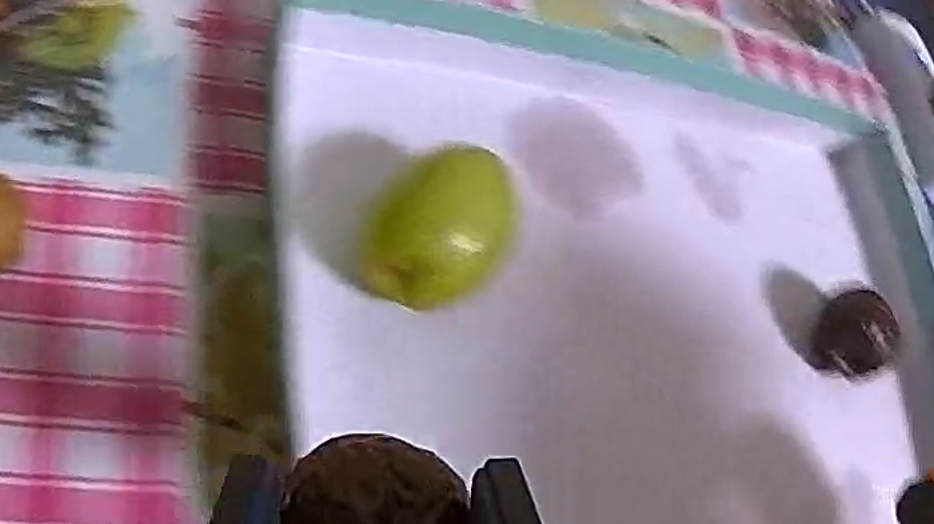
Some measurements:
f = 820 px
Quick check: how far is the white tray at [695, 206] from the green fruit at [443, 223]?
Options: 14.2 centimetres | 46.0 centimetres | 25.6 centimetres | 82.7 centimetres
14.2 centimetres
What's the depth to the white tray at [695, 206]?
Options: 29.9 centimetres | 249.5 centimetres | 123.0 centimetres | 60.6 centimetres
29.9 centimetres
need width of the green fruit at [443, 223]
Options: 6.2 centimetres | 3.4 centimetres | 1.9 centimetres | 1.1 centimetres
3.4 centimetres
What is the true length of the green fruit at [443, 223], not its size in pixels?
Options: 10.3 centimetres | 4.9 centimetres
4.9 centimetres
